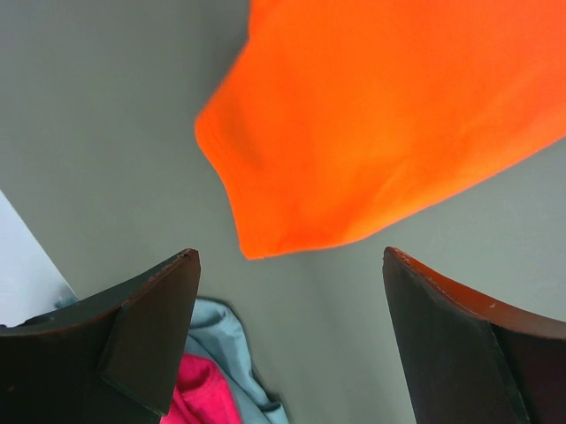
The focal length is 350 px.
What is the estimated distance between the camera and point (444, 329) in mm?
89

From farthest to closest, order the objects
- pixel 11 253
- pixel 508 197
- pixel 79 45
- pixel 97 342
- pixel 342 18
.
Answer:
pixel 11 253, pixel 79 45, pixel 508 197, pixel 342 18, pixel 97 342

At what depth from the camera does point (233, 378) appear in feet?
1.05

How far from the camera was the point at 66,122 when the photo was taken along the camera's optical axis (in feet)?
0.88

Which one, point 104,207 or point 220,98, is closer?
point 220,98

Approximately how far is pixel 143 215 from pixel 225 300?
10.2 cm

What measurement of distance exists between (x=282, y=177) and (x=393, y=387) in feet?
0.71

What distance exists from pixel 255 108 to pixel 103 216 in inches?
7.02

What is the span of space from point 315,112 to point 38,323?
0.18 meters

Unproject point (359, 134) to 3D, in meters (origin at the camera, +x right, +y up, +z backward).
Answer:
(0.045, 0.048, -0.214)

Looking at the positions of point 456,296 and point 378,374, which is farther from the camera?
point 378,374

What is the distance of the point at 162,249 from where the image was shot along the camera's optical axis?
301mm

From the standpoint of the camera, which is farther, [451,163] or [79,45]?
[79,45]

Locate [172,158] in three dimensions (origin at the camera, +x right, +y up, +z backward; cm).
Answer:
(-8.7, 4.1, -25.8)

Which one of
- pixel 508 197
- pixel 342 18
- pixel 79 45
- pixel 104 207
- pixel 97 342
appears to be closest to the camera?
pixel 97 342

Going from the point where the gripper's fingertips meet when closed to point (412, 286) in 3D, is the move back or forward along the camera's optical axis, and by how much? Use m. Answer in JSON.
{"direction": "back", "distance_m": 0.037}

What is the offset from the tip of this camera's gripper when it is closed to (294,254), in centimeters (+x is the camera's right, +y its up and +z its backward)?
(0.5, -1.4, -11.9)

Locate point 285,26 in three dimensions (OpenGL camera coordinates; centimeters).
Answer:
(-0.1, 10.7, -19.7)

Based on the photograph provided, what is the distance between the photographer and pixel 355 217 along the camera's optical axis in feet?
0.78

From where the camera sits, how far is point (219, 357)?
0.32m

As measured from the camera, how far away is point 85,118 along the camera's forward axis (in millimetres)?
262

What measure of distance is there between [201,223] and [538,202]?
0.23m

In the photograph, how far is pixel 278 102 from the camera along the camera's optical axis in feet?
0.71

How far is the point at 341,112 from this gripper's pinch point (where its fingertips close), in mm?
106

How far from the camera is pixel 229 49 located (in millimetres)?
214

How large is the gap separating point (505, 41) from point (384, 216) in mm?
118

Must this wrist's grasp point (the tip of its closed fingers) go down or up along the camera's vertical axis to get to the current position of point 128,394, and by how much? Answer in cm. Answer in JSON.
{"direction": "down", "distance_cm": 2.7}
